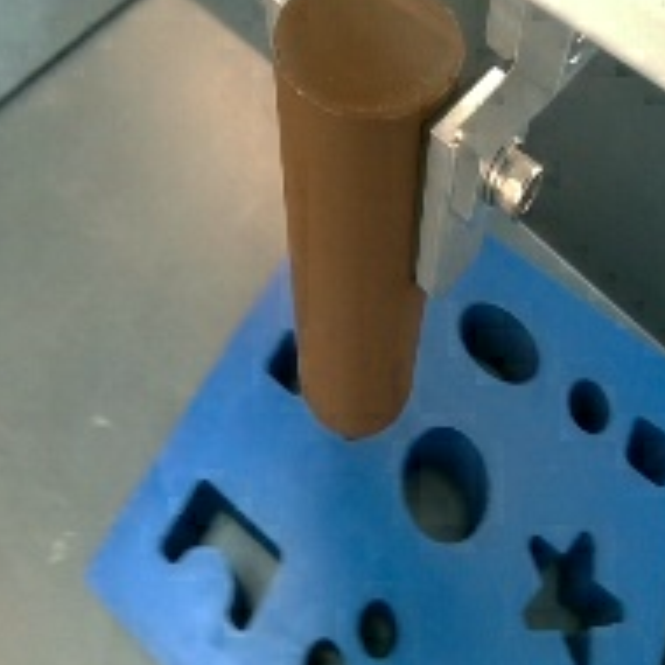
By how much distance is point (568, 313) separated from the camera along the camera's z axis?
29.4cm

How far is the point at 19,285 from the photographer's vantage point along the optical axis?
1.190 feet

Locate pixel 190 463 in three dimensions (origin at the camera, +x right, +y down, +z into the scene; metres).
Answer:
(-0.068, 0.047, 0.269)

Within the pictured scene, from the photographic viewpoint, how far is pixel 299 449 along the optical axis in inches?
10.64

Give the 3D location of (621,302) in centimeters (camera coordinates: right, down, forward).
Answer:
(18.8, -1.5, 34.7)

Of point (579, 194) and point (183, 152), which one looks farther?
point (183, 152)

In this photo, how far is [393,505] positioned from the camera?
26.0 centimetres

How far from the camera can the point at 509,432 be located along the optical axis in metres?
0.271

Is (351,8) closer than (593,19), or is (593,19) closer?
(593,19)

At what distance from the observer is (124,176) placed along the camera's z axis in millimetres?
392

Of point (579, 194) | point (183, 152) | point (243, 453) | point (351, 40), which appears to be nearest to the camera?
point (351, 40)

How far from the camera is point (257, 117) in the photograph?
0.410 m

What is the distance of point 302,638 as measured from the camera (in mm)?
241

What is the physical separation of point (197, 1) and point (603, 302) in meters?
0.367

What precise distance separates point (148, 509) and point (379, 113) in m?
0.208

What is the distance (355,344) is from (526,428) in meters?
0.157

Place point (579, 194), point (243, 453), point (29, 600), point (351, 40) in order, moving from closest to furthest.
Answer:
1. point (351, 40)
2. point (243, 453)
3. point (29, 600)
4. point (579, 194)

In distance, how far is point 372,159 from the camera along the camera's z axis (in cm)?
10.8

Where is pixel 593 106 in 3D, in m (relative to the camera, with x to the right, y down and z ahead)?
(0.153, -0.100, 0.310)

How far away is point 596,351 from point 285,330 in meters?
0.167

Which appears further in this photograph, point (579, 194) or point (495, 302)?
point (579, 194)

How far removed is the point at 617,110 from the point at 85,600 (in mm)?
355

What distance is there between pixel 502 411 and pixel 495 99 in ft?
0.625
